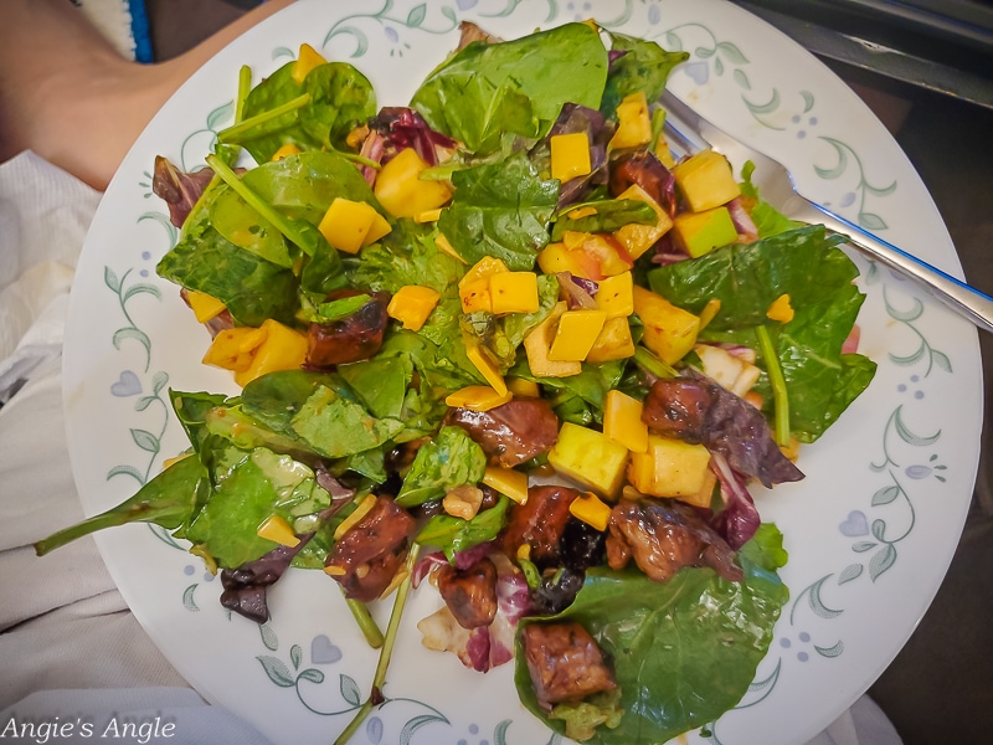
(1) For a two-finger grasp, how wide is the browned meat piece at pixel (665,540), in cm?
Solution: 2.2cm.
(2) How far should the jaws open to grab the diced squash at pixel (672,469), in cm?
Solution: 1.6cm.
(3) Tell me the distance from the viewpoint to the leafy green at pixel (513,86). (in cm)
Solution: 22.7cm.
(4) How far is the browned meat piece at pixel (665,540) from where the picture was taken, in cm?
Solution: 20.7cm.
(5) What is the true length of the browned meat piece at pixel (665,540), not its size in pixels, in cm?
Solution: 3.6cm.
